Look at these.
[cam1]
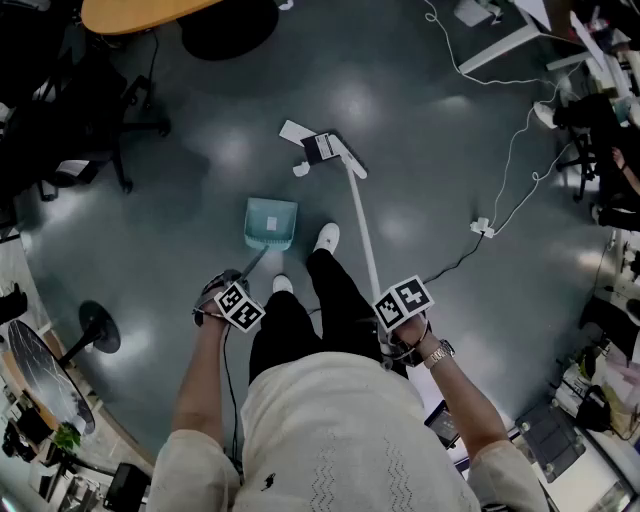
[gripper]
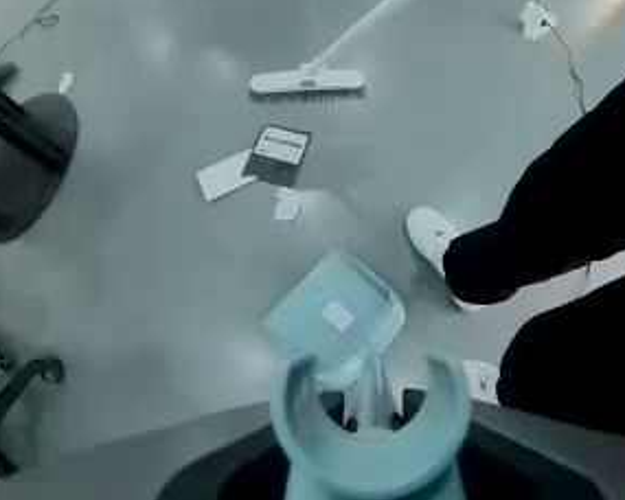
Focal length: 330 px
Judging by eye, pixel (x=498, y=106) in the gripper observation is 87.4 centimetres from the camera.
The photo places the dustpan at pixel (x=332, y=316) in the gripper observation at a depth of 79.1 centimetres.
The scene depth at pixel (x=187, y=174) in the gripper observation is 94.8 centimetres.
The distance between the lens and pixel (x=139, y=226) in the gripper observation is 93.2 centimetres.
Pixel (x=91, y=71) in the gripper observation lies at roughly 111.8 centimetres from the camera.
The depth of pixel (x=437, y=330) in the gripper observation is 77.2 centimetres.
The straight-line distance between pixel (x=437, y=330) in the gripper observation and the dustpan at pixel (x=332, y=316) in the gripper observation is 26.4 centimetres.
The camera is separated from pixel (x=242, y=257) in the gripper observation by 87.3 centimetres.
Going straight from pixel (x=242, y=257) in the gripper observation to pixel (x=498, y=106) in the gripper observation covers 89.4 centimetres.
